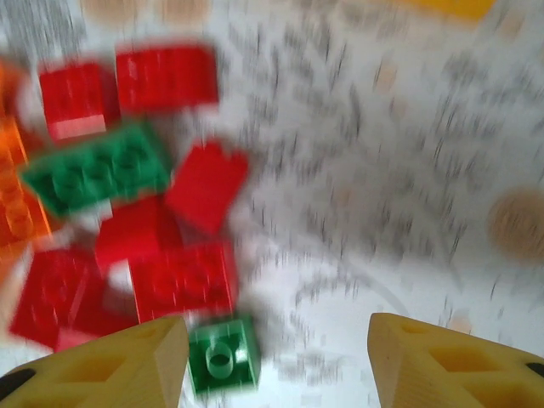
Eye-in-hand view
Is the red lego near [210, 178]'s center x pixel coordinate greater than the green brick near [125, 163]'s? Yes.
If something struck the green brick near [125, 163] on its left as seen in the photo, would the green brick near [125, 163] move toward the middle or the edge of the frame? The middle.
